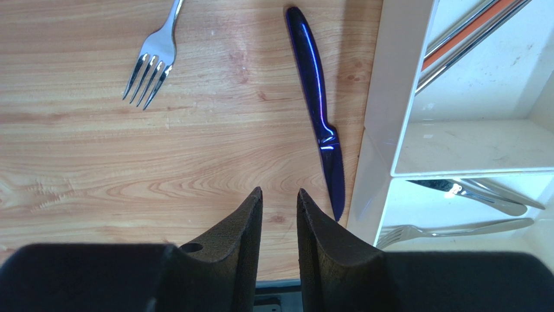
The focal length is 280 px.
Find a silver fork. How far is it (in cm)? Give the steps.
Position in the image: (158, 51)
Endpoints: (142, 46), (174, 59)
Apparent size = √((174 - 142)² + (59 - 46)²) = 35 px
True size ≈ 2.4 cm
Depth = focal length · true size / apparent size = 280 · 2.4 / 35 = 19.2 cm
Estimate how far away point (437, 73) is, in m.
0.215
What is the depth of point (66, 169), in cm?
25.9
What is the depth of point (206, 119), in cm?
23.6
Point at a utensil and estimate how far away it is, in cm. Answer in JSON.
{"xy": [308, 61], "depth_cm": 20.4}
